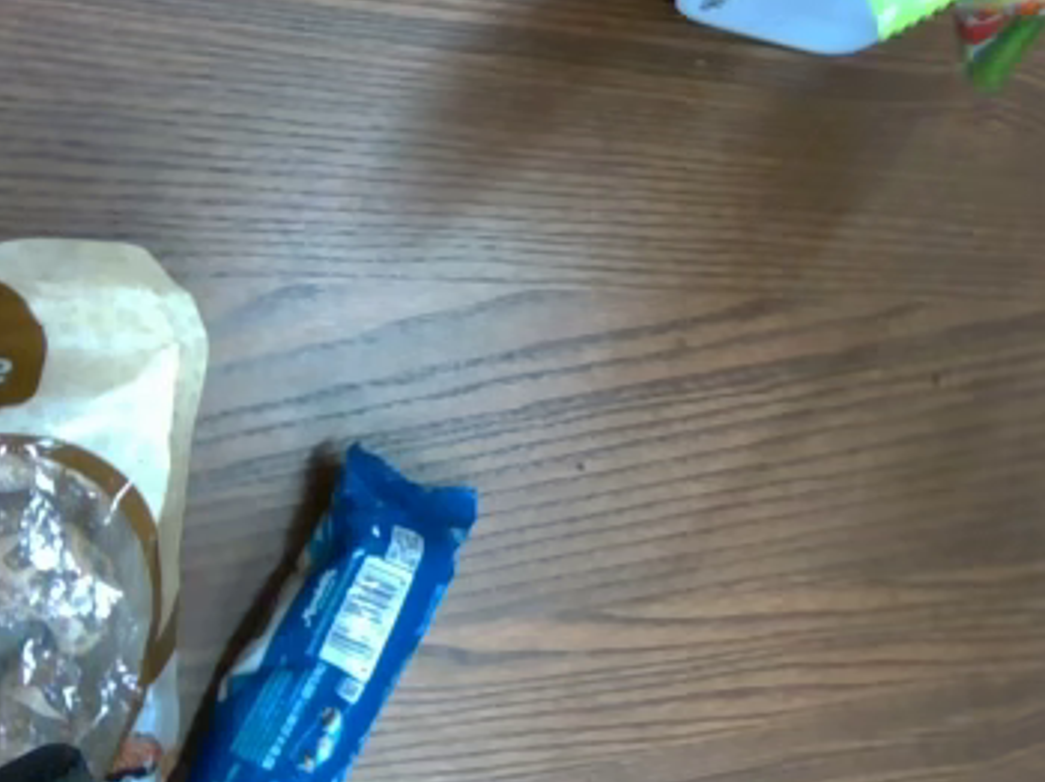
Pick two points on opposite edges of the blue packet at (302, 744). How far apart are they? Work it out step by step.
True size ≈ 4.4 cm
Edge pixels: (220, 702), (347, 767)
Size in pixels = sqrt((347 - 220)^2 + (767 - 702)^2) = 143 px
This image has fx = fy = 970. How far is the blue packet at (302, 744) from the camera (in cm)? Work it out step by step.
Distance from the camera = focal length * true size / size in pixels = 970 * 4.4 / 143 = 29.8 cm
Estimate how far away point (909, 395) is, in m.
0.421
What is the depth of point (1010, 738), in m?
0.456
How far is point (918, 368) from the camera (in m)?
0.421
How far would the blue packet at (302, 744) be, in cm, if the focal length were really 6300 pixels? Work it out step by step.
Distance from the camera = focal length * true size / size in pixels = 6300 * 4.4 / 143 = 193.8 cm
